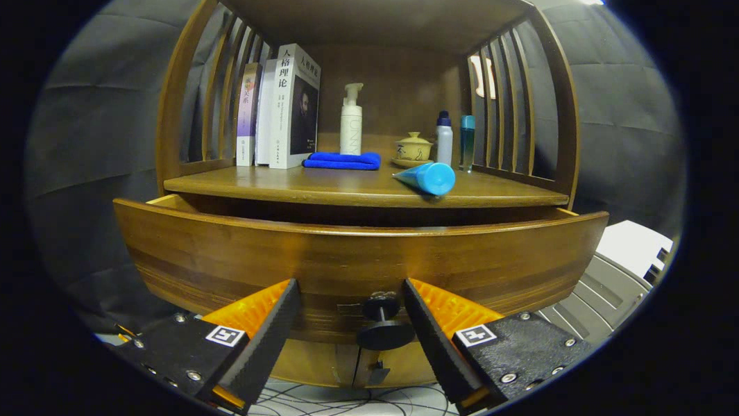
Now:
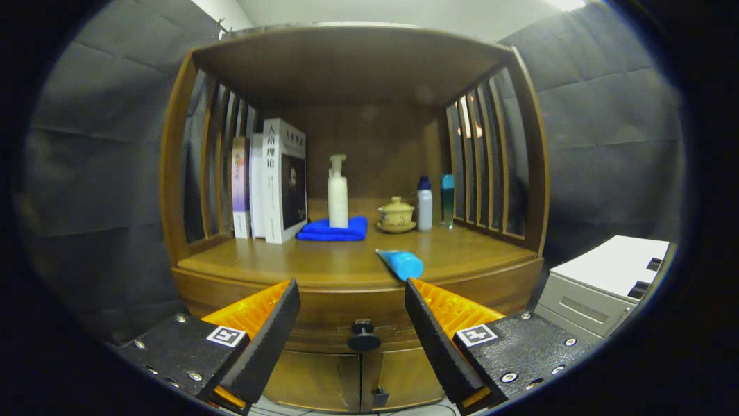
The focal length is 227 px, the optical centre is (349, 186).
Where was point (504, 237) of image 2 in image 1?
[530, 179]
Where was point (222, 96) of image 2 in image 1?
[238, 27]
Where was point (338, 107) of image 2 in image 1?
[356, 47]
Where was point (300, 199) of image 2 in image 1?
[310, 129]
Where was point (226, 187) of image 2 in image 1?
[232, 113]
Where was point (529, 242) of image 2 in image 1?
[559, 185]
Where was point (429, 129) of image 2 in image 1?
[449, 74]
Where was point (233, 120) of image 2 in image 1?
[247, 52]
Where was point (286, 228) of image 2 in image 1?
[292, 154]
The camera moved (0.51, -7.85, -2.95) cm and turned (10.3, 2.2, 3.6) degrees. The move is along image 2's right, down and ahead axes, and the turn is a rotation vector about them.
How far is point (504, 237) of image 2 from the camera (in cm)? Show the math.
Match in image 1: (530, 179)
Lens distortion: too large to triangulate
Depth ≈ 32.3 cm
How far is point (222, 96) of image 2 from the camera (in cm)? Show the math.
Match in image 1: (238, 27)
Lens distortion: too large to triangulate
Depth ≈ 39.4 cm
